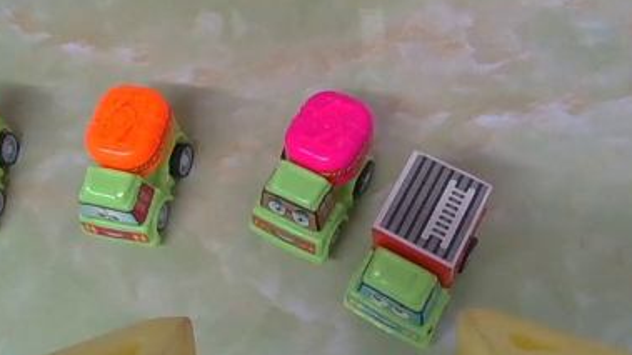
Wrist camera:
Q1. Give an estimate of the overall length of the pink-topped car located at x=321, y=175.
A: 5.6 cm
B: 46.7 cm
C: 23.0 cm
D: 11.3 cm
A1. A

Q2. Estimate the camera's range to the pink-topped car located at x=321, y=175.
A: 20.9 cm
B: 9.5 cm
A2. A

